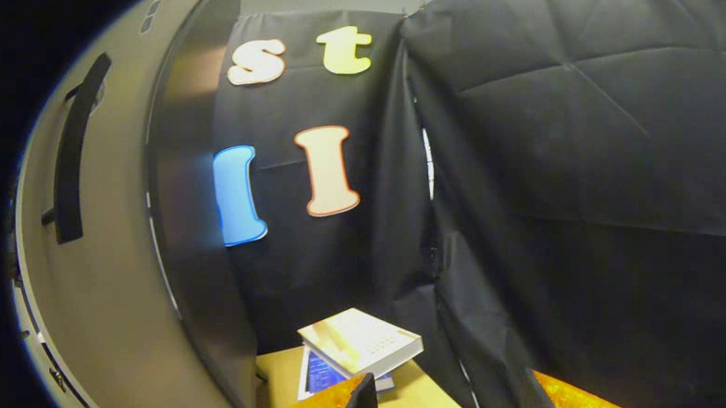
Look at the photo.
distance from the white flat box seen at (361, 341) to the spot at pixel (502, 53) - 81.0 cm
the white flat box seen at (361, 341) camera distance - 54.3 cm
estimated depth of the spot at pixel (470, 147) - 74.3 cm
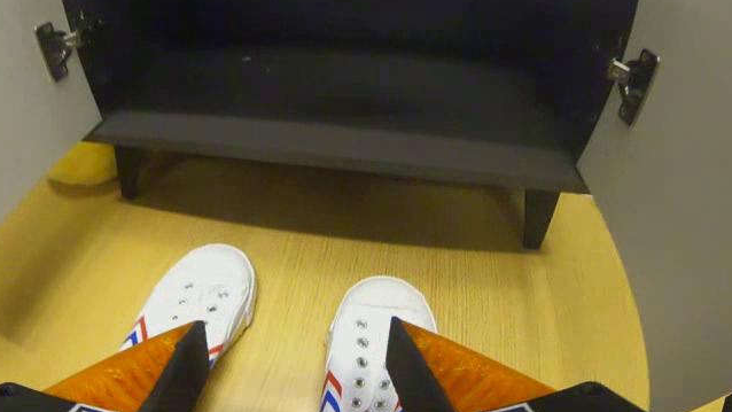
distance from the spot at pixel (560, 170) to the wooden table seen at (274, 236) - 26.4 cm
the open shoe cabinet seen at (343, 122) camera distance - 29.6 cm
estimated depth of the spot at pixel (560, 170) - 27.0 cm
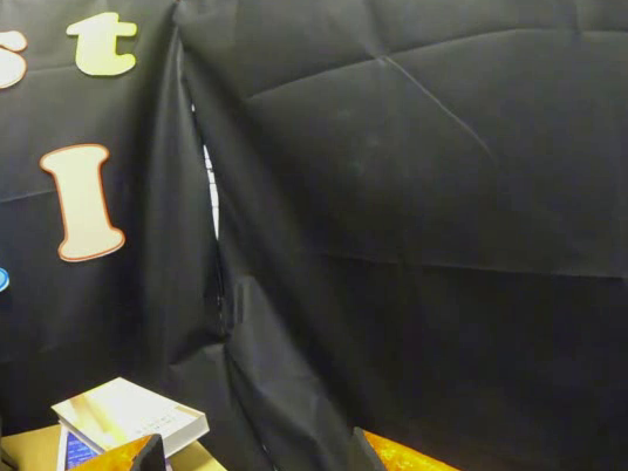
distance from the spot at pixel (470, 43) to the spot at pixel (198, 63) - 71.6 cm
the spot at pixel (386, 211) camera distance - 57.0 cm
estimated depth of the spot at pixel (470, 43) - 43.4 cm
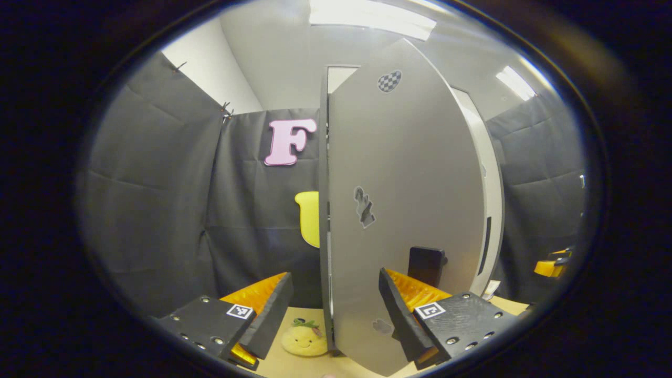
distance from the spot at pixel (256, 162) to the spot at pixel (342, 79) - 71.7 cm
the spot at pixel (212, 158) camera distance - 81.1 cm
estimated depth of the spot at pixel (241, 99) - 166.3 cm
